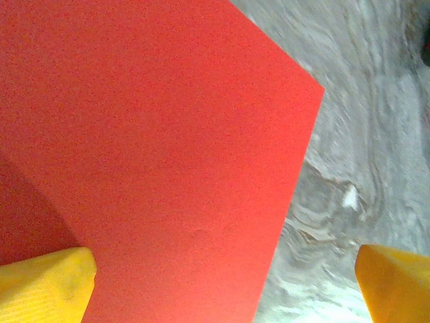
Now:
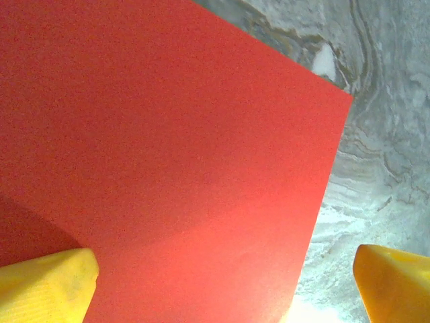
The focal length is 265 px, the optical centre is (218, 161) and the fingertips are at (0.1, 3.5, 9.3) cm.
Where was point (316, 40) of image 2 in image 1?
[347, 183]
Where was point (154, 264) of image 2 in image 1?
out of view
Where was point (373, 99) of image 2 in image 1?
[379, 220]
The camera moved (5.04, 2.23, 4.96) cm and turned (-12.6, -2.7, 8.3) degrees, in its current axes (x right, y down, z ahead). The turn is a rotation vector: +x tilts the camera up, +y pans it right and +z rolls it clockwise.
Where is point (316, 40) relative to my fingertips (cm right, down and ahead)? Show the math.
Match in image 1: (347, 183)
Lens distortion: small
With the camera's turn undone = (347, 183) rotated by (12.6, 2.7, -8.3) degrees = (362, 104)
Disparity in y = 104 - 40 = 64 px
Pixels from centre = 104 - 161 = -57 px
Depth = (focal length * move down - pixels from centre * move ahead) / disparity = (265 * 2.23 - (-57) * 4.96) / 64 = (590.95 - (-282.72)) / 64 = 873.67 / 64 = 13.7 cm
Right of the camera ~ 5.2 cm
Down from the camera ~ -6.4 cm
From the fingertips = (right, down, depth) - fingertips = (5.2, -6.4, 13.7) - (0.1, 3.5, 9.3) = (5.1, -9.9, 4.4) cm
Between the fingers? no
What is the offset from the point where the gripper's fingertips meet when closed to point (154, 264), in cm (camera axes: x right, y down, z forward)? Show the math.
Match in image 1: out of view, so can't triangulate
Estimated depth ~ 10.8 cm
Right of the camera = (x - centre x) * depth / focal length = (154 - 218) * 10.8 / 265 = -2.6 cm
Down from the camera = (y - centre y) * depth / focal length = (264 - 161) * 10.8 / 265 = 4.2 cm
From the fingertips = (right, down, depth) - fingertips = (-2.6, 4.2, 10.8) - (0.1, 3.5, 9.3) = (-2.7, 0.7, 1.5) cm
Between the fingers? maybe
